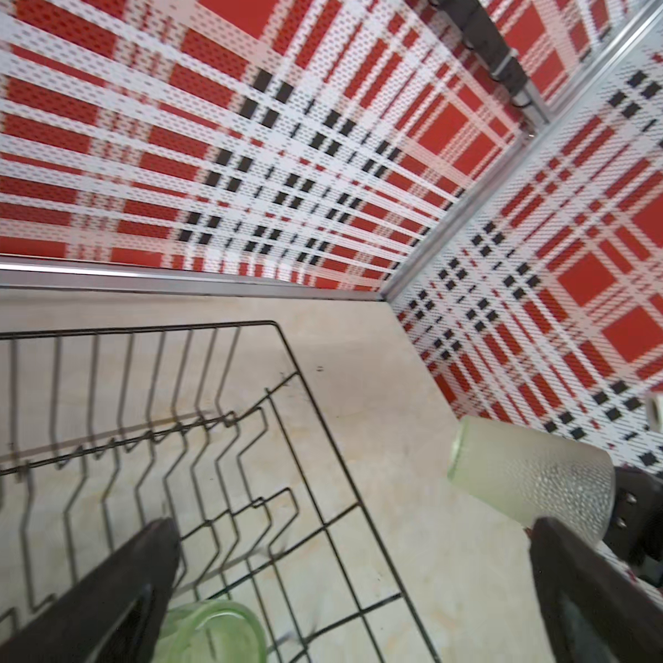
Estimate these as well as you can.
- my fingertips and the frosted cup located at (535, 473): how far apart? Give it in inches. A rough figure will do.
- 10 inches
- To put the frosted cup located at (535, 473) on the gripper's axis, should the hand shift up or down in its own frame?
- down
